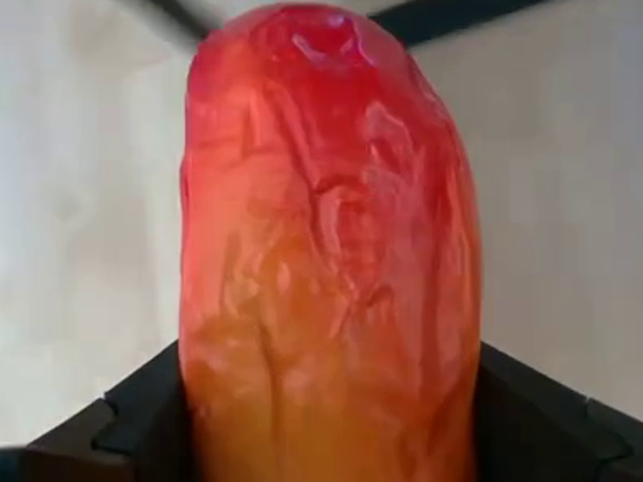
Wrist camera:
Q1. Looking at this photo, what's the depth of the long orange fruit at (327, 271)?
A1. 7.7 centimeters

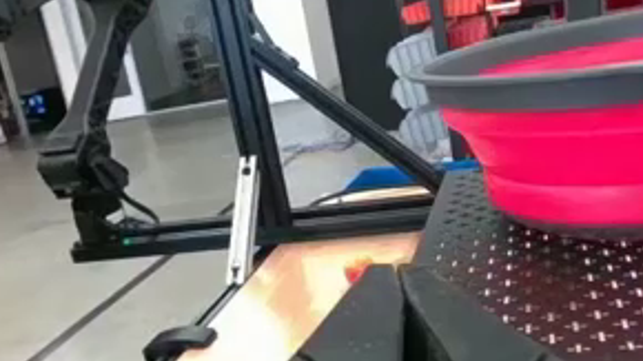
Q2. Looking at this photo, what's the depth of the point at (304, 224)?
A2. 109.8 centimeters

